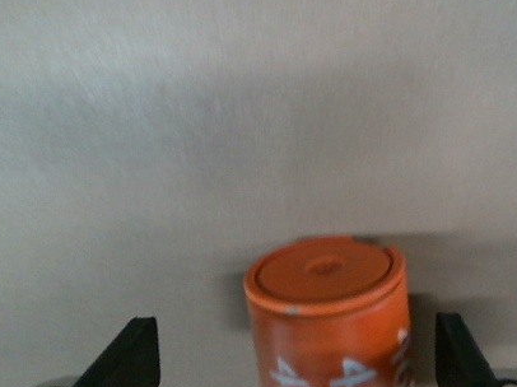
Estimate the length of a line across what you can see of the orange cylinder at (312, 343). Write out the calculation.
Physical size ~ 4.2 cm
Edge pixels: (255, 348), (409, 335)
Apparent size = sqrt((409 - 255)**2 + (348 - 335)**2) = 155 px
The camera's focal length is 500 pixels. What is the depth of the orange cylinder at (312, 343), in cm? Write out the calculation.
Distance from the camera = focal length * physical size / apparent size = 500 * 4.2 / 155 = 13.5 cm
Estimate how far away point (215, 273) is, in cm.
16.6
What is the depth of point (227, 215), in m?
0.161
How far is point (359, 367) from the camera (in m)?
0.123
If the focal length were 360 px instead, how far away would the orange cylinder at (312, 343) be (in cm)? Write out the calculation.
Distance from the camera = focal length * physical size / apparent size = 360 * 4.2 / 155 = 9.8 cm
